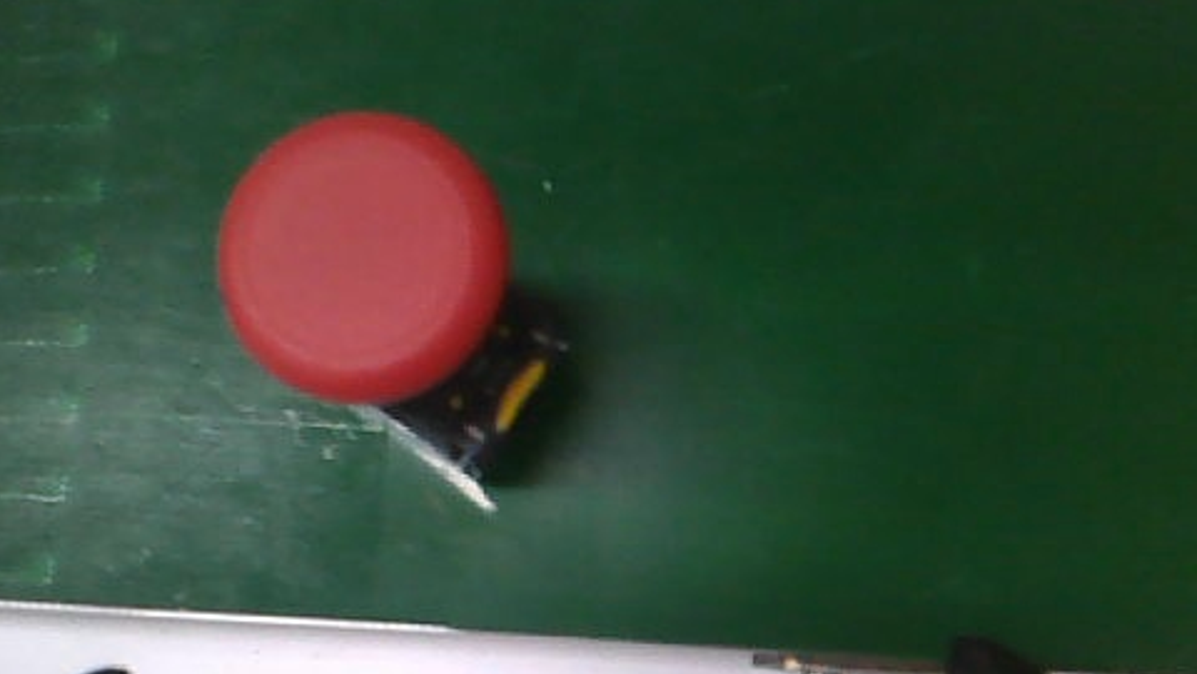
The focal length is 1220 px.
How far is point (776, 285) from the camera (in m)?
0.23
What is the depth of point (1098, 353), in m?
0.22
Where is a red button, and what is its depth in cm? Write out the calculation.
Position in the image: (365, 255)
Endpoints: (220, 258), (507, 258)
Size in the image = 507 - 220 = 287 px
Real size ≈ 3.8 cm
Depth = focal length * real size / size in the image = 1220 * 3.8 / 287 = 16.2 cm
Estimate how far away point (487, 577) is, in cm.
22.4
